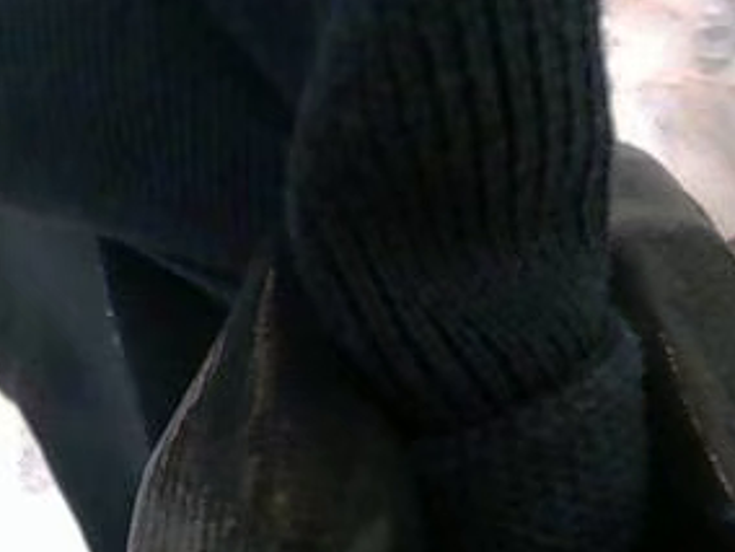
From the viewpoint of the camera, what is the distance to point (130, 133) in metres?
0.09

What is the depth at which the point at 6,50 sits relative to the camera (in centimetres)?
9.6

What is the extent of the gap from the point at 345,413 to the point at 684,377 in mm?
20

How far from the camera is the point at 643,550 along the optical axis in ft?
0.20

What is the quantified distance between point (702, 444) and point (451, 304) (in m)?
0.01

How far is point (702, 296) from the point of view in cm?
6.8

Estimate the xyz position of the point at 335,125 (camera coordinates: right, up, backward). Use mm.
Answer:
(-2, 8, -58)

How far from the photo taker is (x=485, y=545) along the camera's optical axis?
0.197 feet

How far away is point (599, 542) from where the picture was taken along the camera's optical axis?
2.41 inches

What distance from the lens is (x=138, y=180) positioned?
92 millimetres

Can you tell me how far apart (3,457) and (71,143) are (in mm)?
782

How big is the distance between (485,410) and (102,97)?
0.05m

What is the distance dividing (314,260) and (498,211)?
1.1cm

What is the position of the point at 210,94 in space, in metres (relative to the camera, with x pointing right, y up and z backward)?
(-0.013, 0.015, -0.085)

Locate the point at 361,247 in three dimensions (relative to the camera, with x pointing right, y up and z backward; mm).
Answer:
(0, 2, -60)

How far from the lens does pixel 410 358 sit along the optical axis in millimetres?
61

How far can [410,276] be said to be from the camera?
6.0cm
